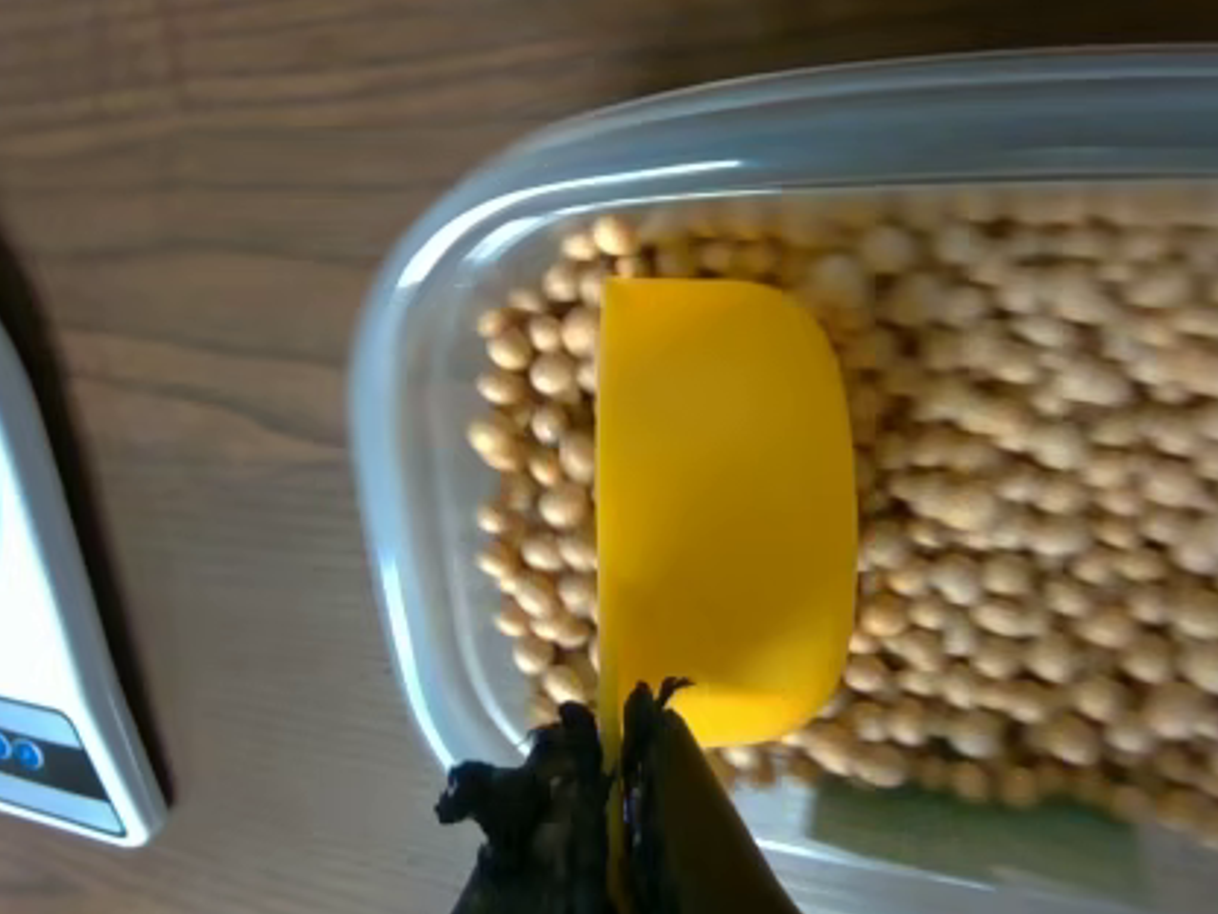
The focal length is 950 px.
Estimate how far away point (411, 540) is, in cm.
14.5
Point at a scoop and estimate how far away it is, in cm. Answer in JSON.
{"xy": [721, 402], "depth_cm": 11.9}
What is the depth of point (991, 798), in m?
0.14
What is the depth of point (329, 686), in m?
0.27
